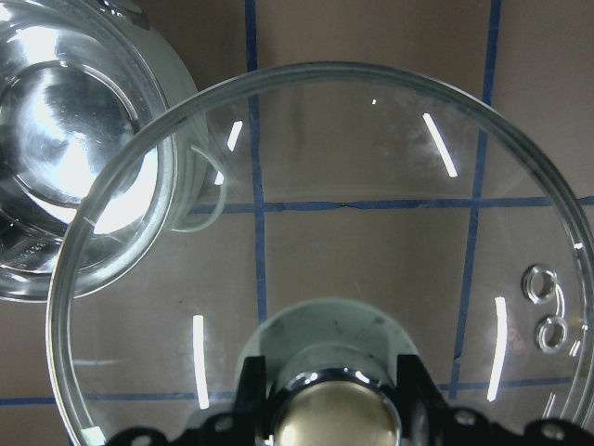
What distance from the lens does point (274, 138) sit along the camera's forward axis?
412mm

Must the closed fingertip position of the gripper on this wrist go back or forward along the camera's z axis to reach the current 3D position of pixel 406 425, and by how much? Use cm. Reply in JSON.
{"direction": "back", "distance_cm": 1.8}

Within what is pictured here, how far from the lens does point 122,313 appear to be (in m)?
0.439

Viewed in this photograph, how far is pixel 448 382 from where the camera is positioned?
1.603 ft

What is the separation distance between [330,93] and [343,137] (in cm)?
4.3

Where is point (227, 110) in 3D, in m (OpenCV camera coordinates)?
(-0.033, -0.048, 0.187)

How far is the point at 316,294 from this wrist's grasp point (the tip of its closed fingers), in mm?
321

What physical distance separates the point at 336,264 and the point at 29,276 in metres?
0.291

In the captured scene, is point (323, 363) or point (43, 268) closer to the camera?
point (323, 363)

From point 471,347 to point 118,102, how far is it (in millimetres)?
445

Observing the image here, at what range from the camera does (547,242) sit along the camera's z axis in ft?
1.439

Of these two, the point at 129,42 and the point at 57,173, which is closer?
the point at 129,42

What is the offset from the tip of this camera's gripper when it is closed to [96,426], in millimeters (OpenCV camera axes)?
(-105, 34, 35)

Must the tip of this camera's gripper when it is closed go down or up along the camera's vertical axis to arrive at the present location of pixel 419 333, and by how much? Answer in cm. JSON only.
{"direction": "down", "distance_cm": 6.8}

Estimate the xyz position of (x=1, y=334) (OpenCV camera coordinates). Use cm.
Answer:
(-34.8, 13.2, 49.3)

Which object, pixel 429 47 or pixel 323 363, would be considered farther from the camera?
pixel 429 47

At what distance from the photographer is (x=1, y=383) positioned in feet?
1.676

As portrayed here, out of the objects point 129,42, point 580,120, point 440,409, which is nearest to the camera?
point 440,409

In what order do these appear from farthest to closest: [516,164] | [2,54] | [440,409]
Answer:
1. [2,54]
2. [516,164]
3. [440,409]

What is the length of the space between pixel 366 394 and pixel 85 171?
14.29 inches

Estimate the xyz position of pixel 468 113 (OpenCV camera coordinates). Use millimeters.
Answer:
(70, -45, 181)

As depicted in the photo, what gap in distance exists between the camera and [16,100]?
379 millimetres

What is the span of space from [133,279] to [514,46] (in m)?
0.451

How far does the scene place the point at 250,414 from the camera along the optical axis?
116 millimetres

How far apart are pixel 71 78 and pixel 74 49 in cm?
2.6

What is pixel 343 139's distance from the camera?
419 millimetres

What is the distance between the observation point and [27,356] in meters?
0.502
